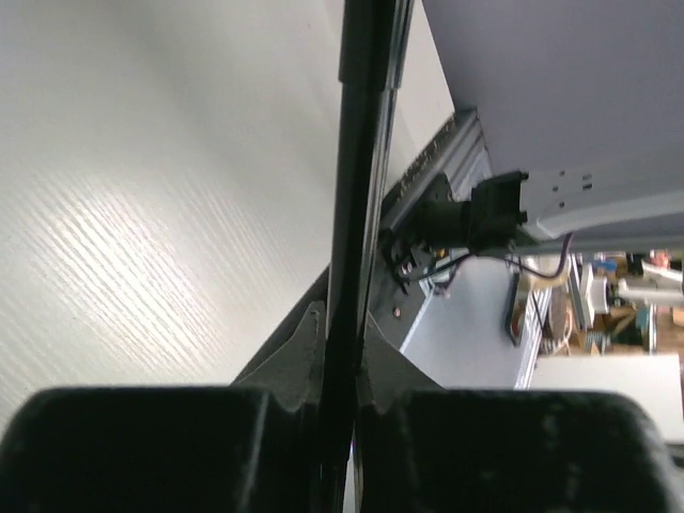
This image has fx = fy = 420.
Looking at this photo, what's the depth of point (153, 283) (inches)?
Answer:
Approx. 10.9 in
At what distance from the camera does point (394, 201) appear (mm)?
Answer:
Approx. 528 mm
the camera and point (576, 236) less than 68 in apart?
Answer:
Yes
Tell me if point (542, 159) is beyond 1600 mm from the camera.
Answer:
No
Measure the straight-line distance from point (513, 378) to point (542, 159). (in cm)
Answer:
Approx. 43.6 cm
